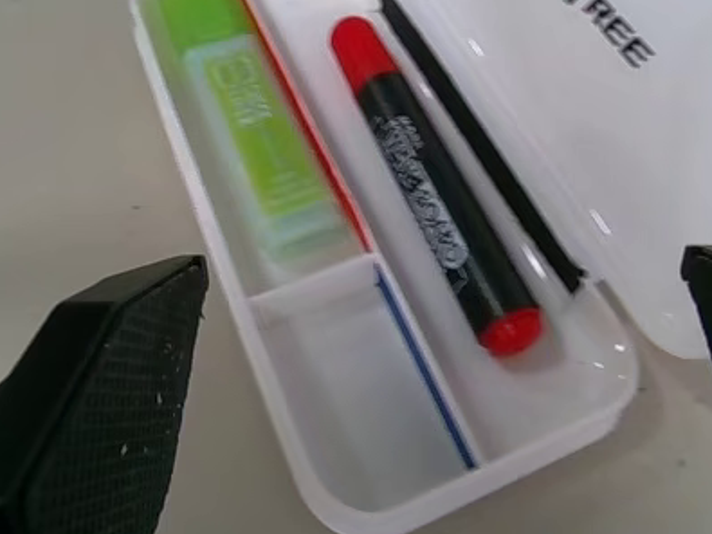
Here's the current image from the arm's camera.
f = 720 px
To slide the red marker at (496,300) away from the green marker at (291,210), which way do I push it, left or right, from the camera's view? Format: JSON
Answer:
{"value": "right"}
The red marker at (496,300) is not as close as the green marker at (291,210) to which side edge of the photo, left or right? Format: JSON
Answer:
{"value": "left"}
